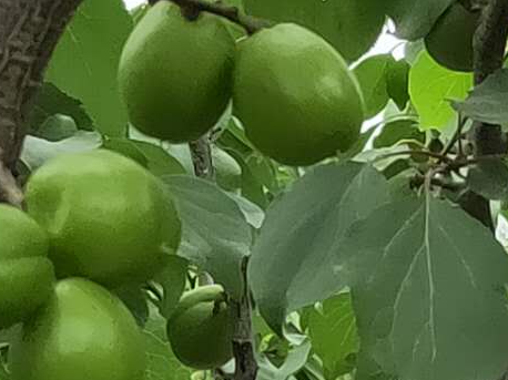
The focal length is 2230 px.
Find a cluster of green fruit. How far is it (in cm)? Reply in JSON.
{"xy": [244, 76], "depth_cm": 62.3}
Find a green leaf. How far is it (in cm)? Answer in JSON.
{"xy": [312, 237], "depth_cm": 71.1}
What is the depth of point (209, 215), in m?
0.766
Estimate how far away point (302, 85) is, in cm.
61.1
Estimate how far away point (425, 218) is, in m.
0.683
